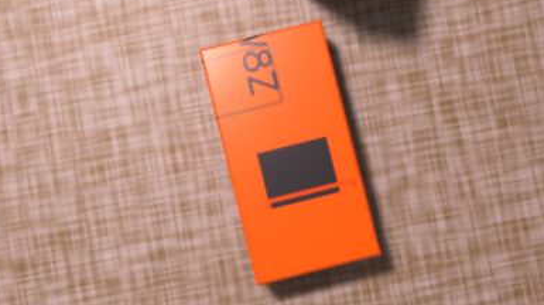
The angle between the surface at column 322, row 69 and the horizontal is 1 deg.
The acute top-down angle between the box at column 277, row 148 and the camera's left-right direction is 76 deg.
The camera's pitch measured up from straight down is 3 deg.
